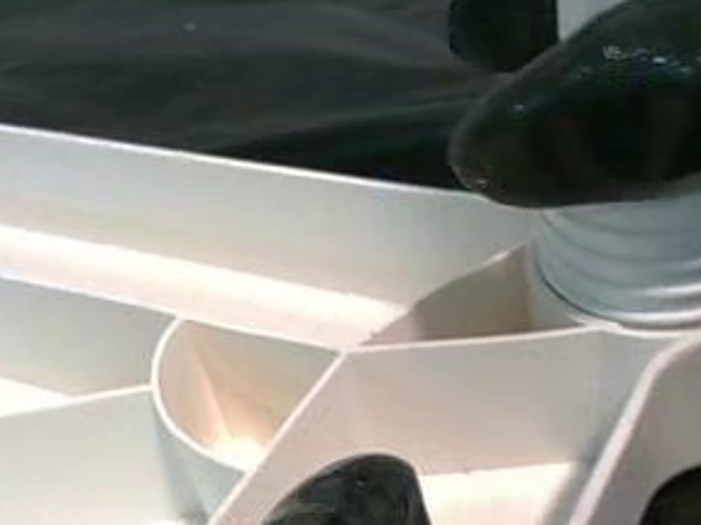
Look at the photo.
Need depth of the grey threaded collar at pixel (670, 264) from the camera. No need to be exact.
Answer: The grey threaded collar at pixel (670, 264) sits about 16 centimetres away.
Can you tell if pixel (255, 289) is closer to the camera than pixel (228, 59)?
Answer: yes
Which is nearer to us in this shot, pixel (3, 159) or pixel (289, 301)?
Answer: That's pixel (289, 301).
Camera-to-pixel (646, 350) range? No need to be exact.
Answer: Pixel (646, 350) sits about 16 centimetres away.
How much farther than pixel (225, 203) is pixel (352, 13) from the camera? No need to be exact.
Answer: About 12 centimetres.
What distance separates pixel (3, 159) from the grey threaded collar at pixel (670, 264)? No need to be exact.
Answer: approx 18 centimetres
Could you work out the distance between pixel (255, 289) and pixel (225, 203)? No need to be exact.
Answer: 2 centimetres
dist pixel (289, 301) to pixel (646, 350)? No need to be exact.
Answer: I get 9 centimetres.
